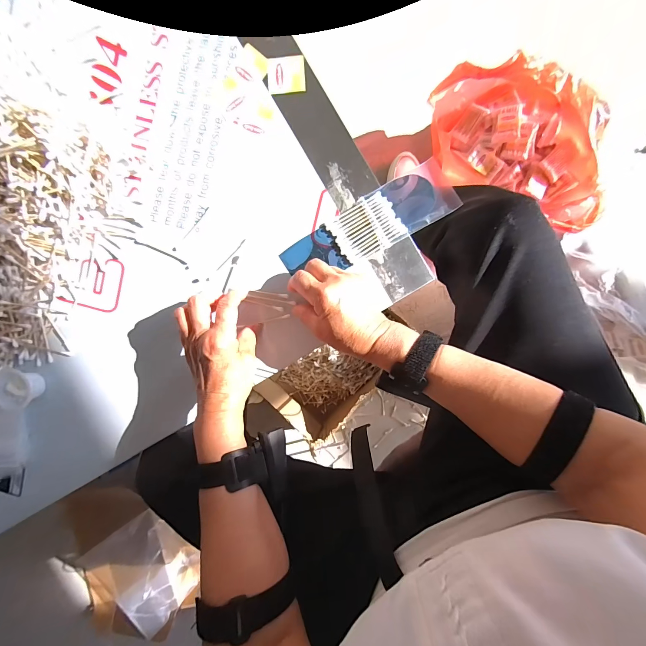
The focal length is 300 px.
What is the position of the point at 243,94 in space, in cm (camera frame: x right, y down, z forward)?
(-9.5, -27.3, 36.2)

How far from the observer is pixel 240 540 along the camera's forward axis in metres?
0.27

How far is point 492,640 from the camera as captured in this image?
0.14 m

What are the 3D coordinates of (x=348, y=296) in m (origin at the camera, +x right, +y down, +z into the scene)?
(0.026, -0.028, 0.314)

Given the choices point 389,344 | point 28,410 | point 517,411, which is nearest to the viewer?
point 517,411

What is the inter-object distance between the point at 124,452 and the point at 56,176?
0.35m

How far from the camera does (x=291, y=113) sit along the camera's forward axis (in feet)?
1.18

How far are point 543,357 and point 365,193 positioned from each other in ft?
0.87

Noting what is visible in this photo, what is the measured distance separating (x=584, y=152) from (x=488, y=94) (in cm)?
24.0

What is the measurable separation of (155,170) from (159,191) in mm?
26

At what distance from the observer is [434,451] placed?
13.39 inches

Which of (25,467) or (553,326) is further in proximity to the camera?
(25,467)

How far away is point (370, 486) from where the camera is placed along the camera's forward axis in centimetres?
33.8

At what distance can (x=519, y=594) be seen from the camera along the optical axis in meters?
0.15

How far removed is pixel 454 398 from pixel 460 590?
0.14 metres

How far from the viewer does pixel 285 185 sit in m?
0.37

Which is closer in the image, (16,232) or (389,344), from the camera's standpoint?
(389,344)

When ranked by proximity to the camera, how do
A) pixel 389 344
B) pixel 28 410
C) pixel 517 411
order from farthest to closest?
pixel 28 410 > pixel 389 344 > pixel 517 411

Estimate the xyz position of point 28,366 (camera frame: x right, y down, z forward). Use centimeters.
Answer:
(-38.8, 5.7, 39.9)

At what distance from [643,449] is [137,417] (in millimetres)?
499

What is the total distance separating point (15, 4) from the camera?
37.3 cm

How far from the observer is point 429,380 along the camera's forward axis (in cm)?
28.3

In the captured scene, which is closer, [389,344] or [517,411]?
[517,411]
